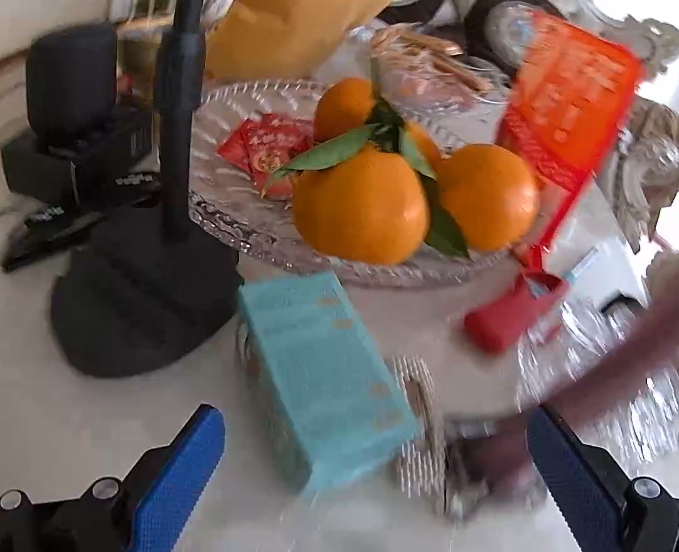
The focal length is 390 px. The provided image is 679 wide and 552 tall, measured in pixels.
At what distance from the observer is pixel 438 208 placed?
224 millimetres

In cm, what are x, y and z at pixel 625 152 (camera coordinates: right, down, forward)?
(71.5, -33.2, 74.7)

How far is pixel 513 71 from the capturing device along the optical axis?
1.081 metres

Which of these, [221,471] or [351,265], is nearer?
[221,471]

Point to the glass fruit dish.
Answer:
[241,214]

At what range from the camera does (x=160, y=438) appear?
0.500 ft

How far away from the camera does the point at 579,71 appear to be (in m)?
0.227

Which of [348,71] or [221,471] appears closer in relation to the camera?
[221,471]

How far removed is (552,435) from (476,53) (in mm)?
1396

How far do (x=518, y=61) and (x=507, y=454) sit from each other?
1317 mm

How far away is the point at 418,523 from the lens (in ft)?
0.493

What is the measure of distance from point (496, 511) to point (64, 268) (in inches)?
11.40

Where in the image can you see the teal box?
(326, 377)

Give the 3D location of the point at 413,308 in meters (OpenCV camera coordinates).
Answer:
(0.048, 0.021, 0.247)

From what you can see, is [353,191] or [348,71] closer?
[353,191]

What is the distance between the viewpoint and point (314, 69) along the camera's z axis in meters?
0.463

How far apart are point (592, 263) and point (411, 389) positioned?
12.09 inches

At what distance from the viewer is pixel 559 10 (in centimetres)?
99.4

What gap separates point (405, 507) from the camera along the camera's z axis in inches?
6.11
